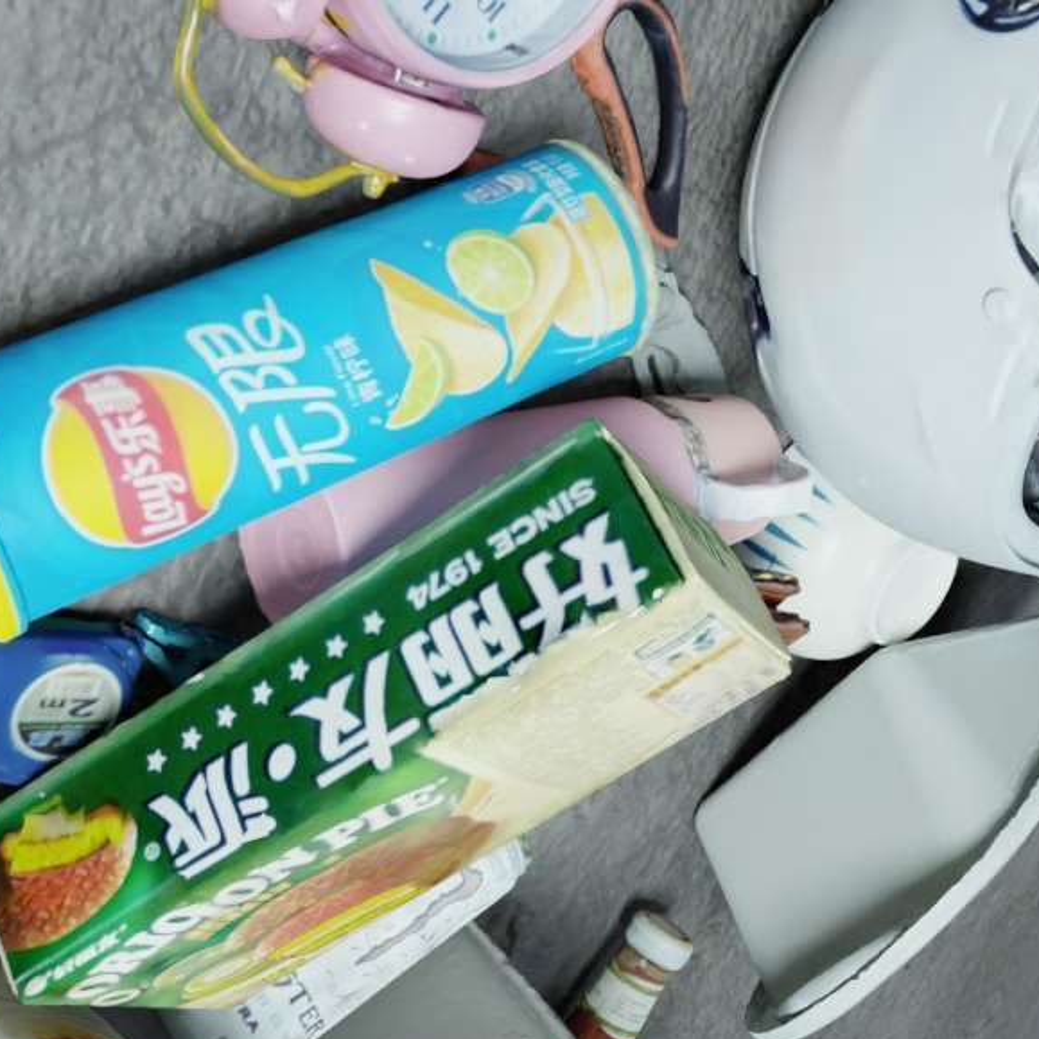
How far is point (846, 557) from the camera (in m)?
0.722
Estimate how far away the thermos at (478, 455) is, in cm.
56.6
